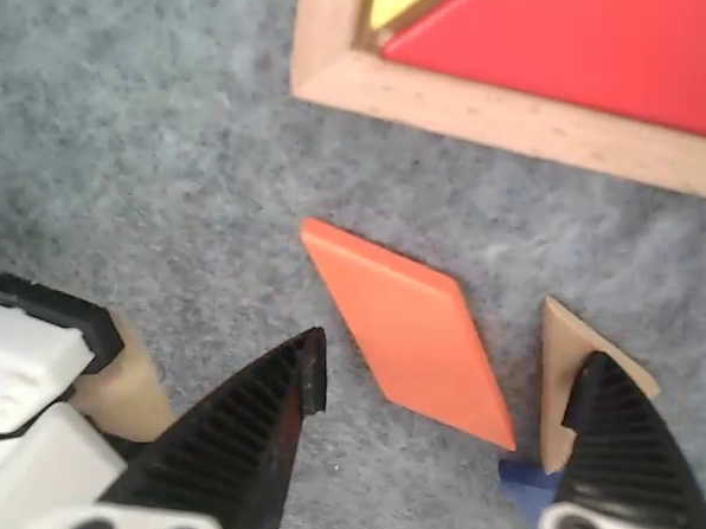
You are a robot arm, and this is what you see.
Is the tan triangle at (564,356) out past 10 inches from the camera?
no
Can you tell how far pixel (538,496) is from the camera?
5.5 inches
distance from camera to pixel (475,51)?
3.3 inches
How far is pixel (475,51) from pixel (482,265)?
1.8 inches
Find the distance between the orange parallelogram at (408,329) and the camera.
4.7 inches
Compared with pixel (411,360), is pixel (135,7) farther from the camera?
no
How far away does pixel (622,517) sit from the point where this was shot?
3.0 inches
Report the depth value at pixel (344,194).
4.3 inches
